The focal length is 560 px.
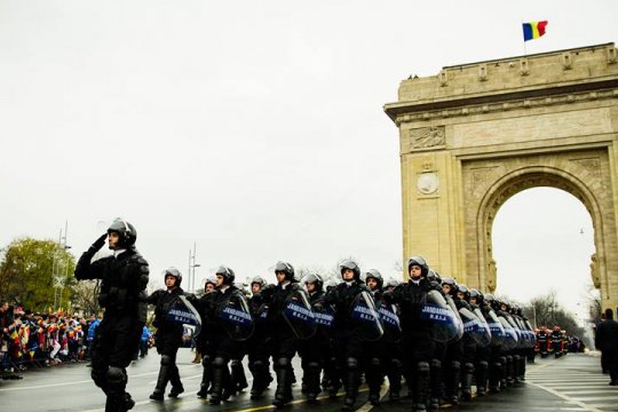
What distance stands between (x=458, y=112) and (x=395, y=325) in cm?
2726

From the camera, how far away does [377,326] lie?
28.4 ft

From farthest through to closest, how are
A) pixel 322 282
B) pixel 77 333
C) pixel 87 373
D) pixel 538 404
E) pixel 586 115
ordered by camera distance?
pixel 586 115
pixel 77 333
pixel 87 373
pixel 322 282
pixel 538 404

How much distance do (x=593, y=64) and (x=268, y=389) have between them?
2930cm

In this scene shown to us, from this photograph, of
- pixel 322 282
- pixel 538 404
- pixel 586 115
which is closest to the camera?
pixel 538 404

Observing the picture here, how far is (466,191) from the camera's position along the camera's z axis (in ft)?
112

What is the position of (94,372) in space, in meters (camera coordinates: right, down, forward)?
(-2.43, 1.89, 6.40)

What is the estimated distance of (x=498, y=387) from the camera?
1274cm

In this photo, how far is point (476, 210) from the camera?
33861mm

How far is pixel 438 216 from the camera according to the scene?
33.3 metres

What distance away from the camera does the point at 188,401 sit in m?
9.46

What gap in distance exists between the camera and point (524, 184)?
115 feet

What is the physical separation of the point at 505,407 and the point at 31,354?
55.3 feet

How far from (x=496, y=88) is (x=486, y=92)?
64 cm

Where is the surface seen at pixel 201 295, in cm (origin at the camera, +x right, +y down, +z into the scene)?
(-219, 185, 1155)

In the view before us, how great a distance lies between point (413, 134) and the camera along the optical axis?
35.5 meters

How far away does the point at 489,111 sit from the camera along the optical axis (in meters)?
33.8

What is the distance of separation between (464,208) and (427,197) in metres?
2.41

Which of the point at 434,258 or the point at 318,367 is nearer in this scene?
the point at 318,367

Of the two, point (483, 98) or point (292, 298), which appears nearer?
point (292, 298)

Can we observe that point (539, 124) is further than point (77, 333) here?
Yes

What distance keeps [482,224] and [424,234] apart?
12.3ft

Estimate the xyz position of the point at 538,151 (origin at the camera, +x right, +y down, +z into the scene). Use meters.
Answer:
(13.61, -3.22, 32.59)
